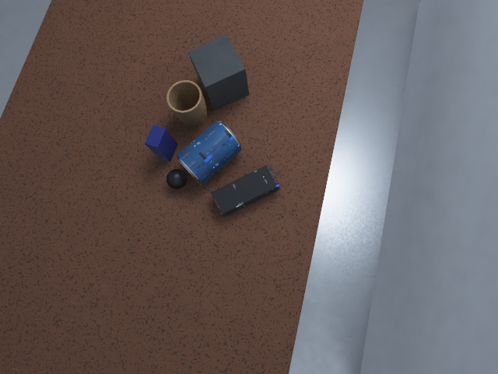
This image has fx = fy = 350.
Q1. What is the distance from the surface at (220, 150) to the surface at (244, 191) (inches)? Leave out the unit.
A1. 3.5

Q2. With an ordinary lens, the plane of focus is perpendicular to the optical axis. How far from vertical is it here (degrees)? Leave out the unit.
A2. 75

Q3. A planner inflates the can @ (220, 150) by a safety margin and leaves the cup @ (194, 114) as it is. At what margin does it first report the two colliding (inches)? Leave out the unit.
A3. 1.2

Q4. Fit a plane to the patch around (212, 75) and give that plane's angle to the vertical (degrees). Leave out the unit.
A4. 90

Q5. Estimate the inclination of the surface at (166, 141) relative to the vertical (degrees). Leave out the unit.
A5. 0

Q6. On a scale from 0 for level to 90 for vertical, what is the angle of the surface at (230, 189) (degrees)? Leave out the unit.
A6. 0

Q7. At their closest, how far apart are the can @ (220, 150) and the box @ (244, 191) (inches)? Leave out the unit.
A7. 0.9

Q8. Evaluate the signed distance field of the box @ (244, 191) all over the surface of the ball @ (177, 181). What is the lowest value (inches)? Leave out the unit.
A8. 2.3

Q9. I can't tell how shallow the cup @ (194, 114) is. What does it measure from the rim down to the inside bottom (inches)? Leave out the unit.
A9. 3.3

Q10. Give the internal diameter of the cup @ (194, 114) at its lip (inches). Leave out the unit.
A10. 2.3

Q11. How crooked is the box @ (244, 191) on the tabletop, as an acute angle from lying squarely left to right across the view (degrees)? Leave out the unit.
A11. 26

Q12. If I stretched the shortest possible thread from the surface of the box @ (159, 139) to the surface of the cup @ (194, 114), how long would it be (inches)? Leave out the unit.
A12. 1.5

